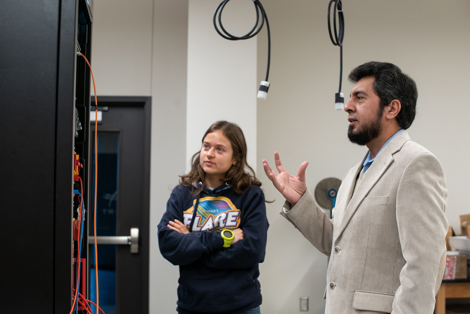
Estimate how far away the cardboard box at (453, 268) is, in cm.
272.3
